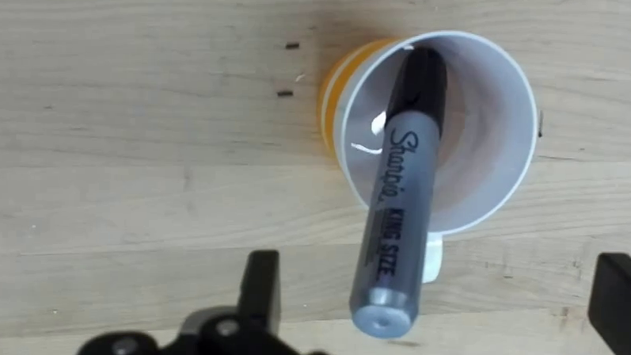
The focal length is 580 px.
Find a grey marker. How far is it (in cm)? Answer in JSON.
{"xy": [390, 264], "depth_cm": 17.1}
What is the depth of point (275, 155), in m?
0.280
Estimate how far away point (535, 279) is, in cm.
32.3
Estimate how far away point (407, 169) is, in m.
0.199
